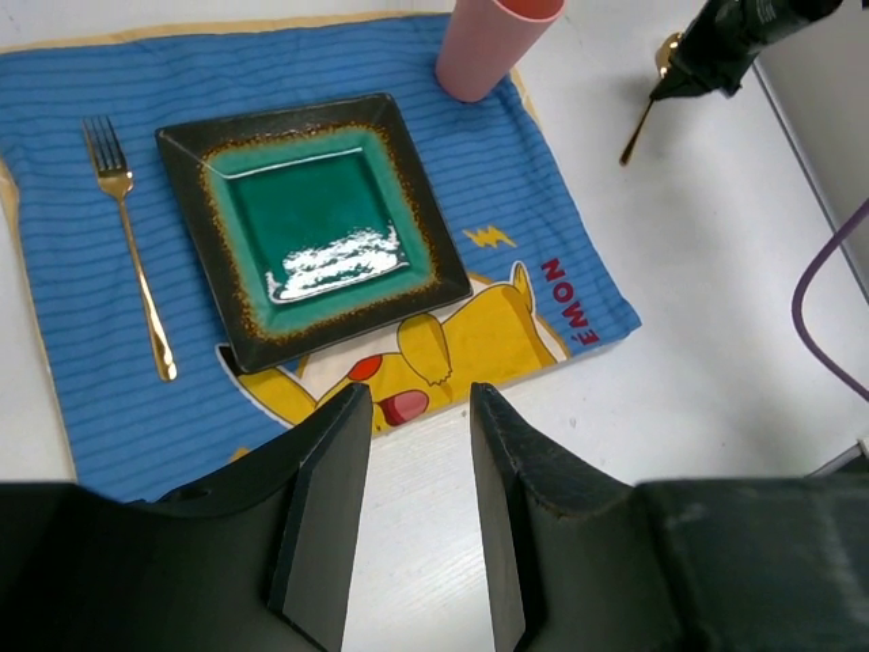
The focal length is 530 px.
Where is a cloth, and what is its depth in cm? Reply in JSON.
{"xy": [547, 304], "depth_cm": 50.9}
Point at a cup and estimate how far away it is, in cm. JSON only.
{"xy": [490, 33], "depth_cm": 44.2}
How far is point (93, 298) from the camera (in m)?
0.387
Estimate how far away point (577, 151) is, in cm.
57.3
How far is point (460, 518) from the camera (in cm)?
44.3
